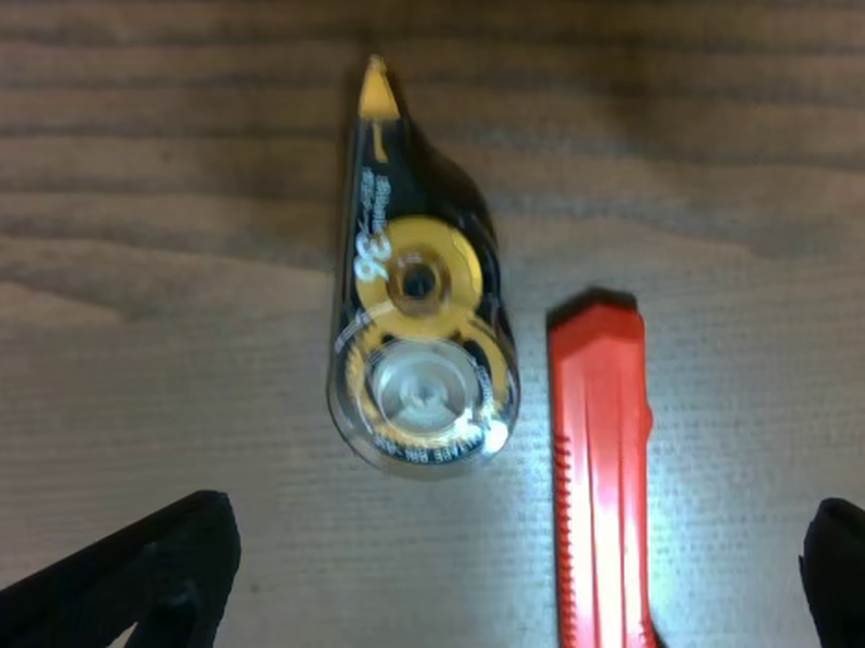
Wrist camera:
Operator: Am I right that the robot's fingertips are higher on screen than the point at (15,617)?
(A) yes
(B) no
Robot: A
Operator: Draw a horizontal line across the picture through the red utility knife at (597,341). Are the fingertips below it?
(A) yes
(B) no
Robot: A
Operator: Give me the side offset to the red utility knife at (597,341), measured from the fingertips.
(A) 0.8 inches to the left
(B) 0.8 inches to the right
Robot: B
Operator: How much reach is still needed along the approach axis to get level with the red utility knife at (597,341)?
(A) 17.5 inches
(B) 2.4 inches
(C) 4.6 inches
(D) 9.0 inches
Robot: B
